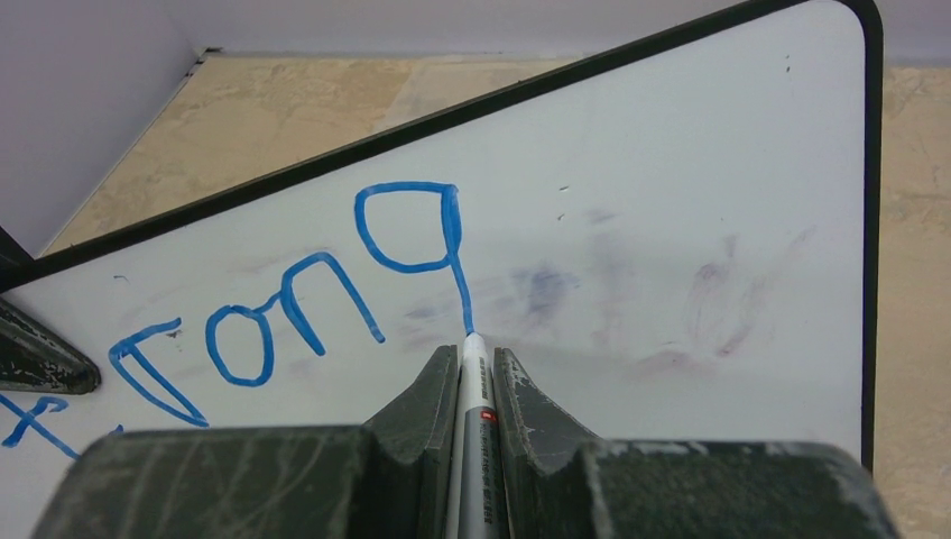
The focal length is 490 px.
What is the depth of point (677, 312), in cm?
18.5
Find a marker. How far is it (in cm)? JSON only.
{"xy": [477, 515], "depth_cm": 8.5}
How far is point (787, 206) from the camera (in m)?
0.17
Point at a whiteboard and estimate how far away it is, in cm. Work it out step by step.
Position in the image: (612, 218)
Edge pixels: (14, 303), (875, 223)
Span in pixels = sqrt((875 - 14)^2 + (303 - 223)^2) = 865 px
Physical span: about 30.7 cm
Distance = focal length * physical span / span in pixels = 490 * 30.7 / 865 = 17.4 cm
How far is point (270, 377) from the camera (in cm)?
18.3
